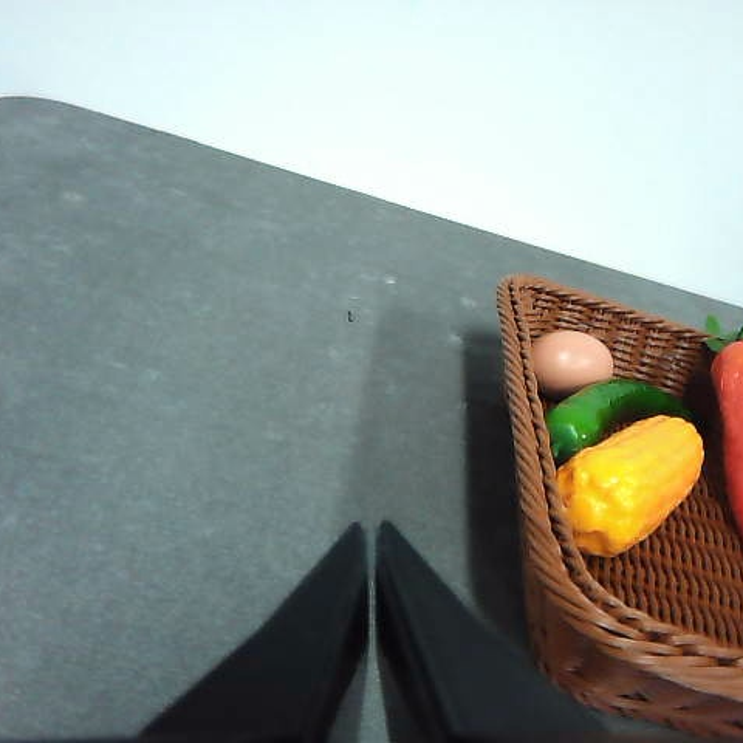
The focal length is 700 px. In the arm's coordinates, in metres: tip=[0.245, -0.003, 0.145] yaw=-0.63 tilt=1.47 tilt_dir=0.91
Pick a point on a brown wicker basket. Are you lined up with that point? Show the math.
Brown wicker basket: at (661, 664)
Where the gripper would land if it went straight down: below the image
Error right in the image ≈ 0.108 m
Error up in the image ≈ 0.053 m
Image right, in the arm's axes = (cos(yaw), sin(yaw)) = (cos(-0.63), sin(-0.63)) = (0.808, -0.589)
Image up, in the arm's axes = (-sin(yaw), cos(yaw)) = (0.589, 0.808)
Move = error right × image right + error up × image up = 0.108 × (0.808, -0.589) + 0.053 × (0.589, 0.808) = (0.118, -0.021) m
Target = tip + move = (0.245, -0.003) + (0.118, -0.021) = (0.363, -0.024) m
Length of the move = √(0.118² + (-0.021)²) = 0.120 m
Lined up (within 0.02 m)? 0.120 ≥ 0.02, so no
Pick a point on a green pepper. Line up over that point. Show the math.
Green pepper: at (585, 417)
Where the gripper would land if it went straight down: below the image
Error right in the image ≈ 0.138 m
Error up in the image ≈ 0.225 m
Image right, in the arm's axes = (cos(yaw), sin(yaw)) = (cos(-0.63), sin(-0.63)) = (0.808, -0.589)
Image up, in the arm's axes = (-sin(yaw), cos(yaw)) = (0.589, 0.808)
Move = error right × image right + error up × image up = 0.138 × (0.808, -0.589) + 0.225 × (0.589, 0.808) = (0.244, 0.101) m
Target = tip + move = (0.245, -0.003) + (0.244, 0.101) = (0.489, 0.098) m
Length of the move = √(0.244² + 0.101²) = 0.264 m
Lined up already (within 0.02 m)? 0.264 ≥ 0.02, so no
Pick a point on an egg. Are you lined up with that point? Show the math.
Egg: at (571, 359)
Where the gripper would land if it went straight down: below the image
Error right in the image ≈ 0.142 m
Error up in the image ≈ 0.283 m
Image right, in the arm's axes = (cos(yaw), sin(yaw)) = (cos(-0.63), sin(-0.63)) = (0.808, -0.589)
Image up, in the arm's axes = (-sin(yaw), cos(yaw)) = (0.589, 0.808)
Move = error right × image right + error up × image up = 0.142 × (0.808, -0.589) + 0.283 × (0.589, 0.808) = (0.281, 0.145) m
Target = tip + move = (0.245, -0.003) + (0.281, 0.145) = (0.526, 0.142) m
Length of the move = √(0.281² + 0.145²) = 0.316 m
Lined up (within 0.02 m)? 0.316 ≥ 0.02, so no
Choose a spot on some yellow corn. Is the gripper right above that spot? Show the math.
Yellow corn: at (619, 486)
Where the gripper would land if it went straight down: below the image
Error right in the image ≈ 0.125 m
Error up in the image ≈ 0.144 m
Image right, in the arm's axes = (cos(yaw), sin(yaw)) = (cos(-0.63), sin(-0.63)) = (0.808, -0.589)
Image up, in the arm's axes = (-sin(yaw), cos(yaw)) = (0.589, 0.808)
Move = error right × image right + error up × image up = 0.125 × (0.808, -0.589) + 0.144 × (0.589, 0.808) = (0.186, 0.043) m
Target = tip + move = (0.245, -0.003) + (0.186, 0.043) = (0.431, 0.040) m
Length of the move = √(0.186² + 0.043²) = 0.191 m
Lined up (within 0.02 m)? 0.191 ≥ 0.02, so no
